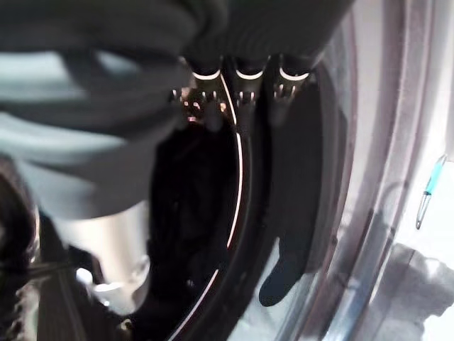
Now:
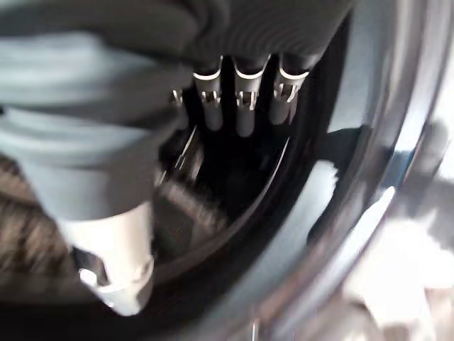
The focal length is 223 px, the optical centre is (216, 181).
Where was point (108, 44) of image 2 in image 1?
on the gripper
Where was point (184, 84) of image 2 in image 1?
on the gripper
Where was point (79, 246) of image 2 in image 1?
on the gripper
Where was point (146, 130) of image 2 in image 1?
on the gripper
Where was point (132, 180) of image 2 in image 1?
on the gripper
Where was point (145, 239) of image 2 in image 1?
on the gripper
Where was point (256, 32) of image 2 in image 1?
on the gripper
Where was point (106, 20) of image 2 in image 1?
on the gripper
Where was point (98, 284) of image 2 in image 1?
on the gripper
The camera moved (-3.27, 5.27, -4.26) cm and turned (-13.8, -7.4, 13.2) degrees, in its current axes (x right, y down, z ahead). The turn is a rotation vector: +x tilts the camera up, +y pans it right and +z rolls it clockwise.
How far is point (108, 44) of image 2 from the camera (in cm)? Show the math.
Same point in image 1: it moves with the camera, so can't triangulate
Estimated depth ≈ 4.2 cm
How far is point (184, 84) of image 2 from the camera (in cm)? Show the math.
Same point in image 1: it moves with the camera, so can't triangulate
Estimated depth ≈ 6.4 cm
